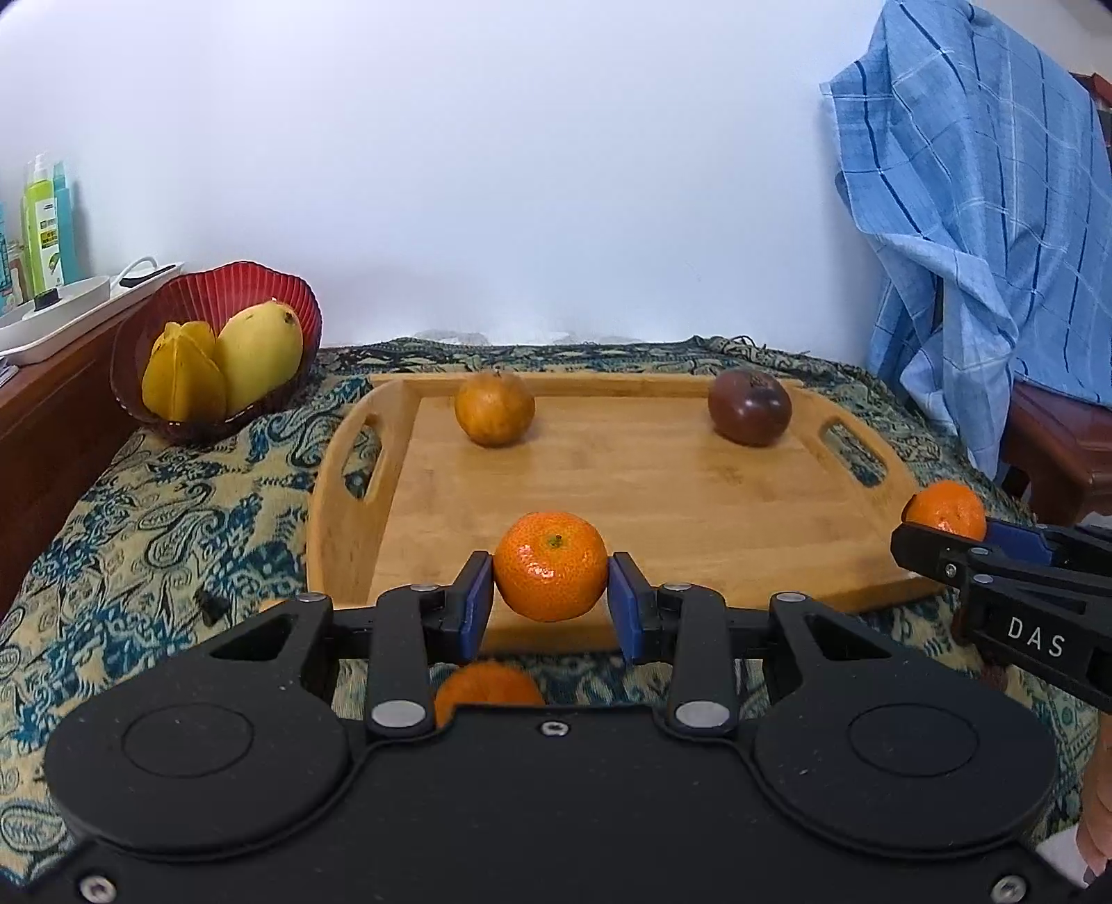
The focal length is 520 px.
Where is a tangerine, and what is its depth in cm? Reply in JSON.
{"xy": [550, 560], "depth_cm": 14.2}
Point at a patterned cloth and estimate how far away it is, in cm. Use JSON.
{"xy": [172, 522], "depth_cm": 27.0}
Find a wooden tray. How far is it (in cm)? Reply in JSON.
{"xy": [627, 453], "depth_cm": 34.8}
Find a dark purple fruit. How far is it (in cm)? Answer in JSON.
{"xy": [750, 406], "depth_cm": 34.6}
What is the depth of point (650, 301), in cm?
65.4
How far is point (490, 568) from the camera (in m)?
0.14
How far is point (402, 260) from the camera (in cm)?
58.9
